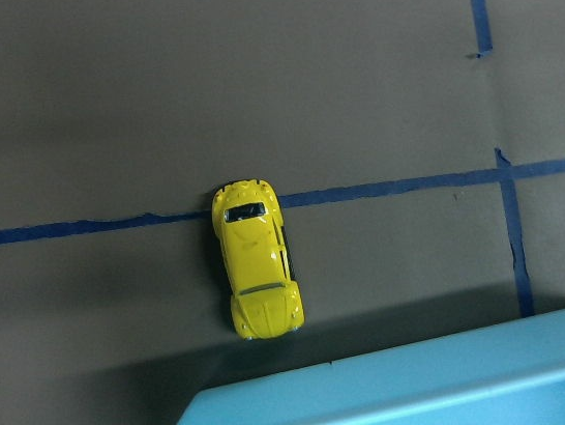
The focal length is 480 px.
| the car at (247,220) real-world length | 10.5 centimeters. |
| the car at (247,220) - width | 4.2 centimeters. |
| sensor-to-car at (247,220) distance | 30.3 centimeters. |
